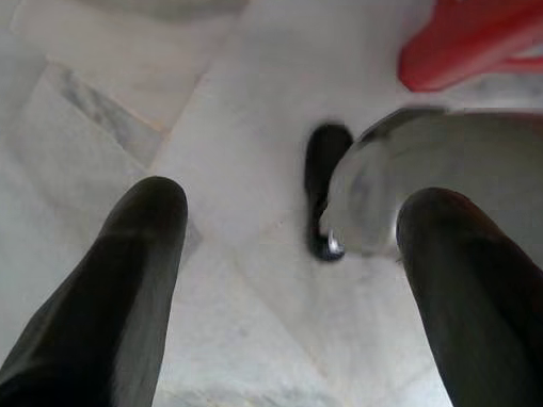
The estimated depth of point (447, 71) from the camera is 0.511 m.
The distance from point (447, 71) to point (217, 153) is 0.318 m.
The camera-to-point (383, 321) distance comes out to 0.641 m.
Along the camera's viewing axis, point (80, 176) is 0.642 m out.
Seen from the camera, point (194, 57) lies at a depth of 0.606 m.
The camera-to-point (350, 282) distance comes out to 0.636 m.
